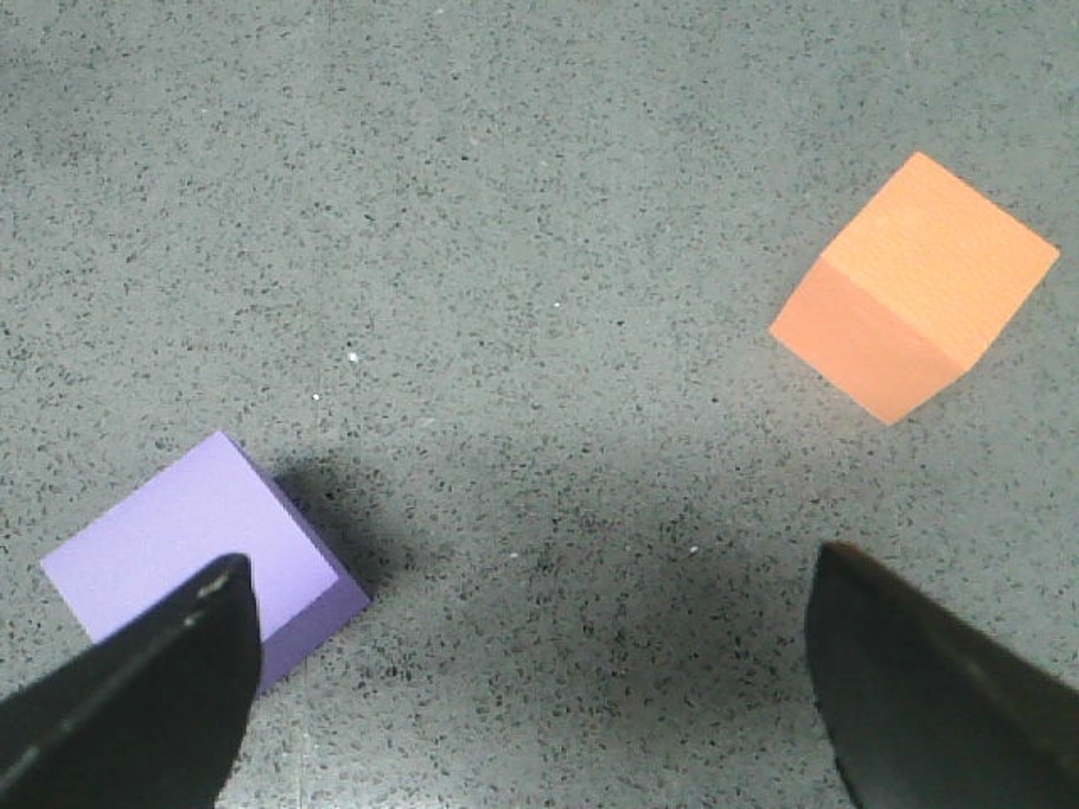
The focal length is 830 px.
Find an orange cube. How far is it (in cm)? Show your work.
Position in the image: (901, 304)
Edge pixels: (840, 234), (986, 348)
Apparent size = √((986 − 840)² + (348 − 234)²) = 185 px
True size ≈ 5.9 cm
Distance from the camera = focal length × true size / apparent size = 830 × 5.9 / 185 = 26.5 cm
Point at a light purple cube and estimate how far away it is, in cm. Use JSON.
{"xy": [211, 506], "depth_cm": 24.4}
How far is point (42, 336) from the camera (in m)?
0.324
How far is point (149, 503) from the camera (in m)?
0.243
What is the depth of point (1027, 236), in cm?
28.6
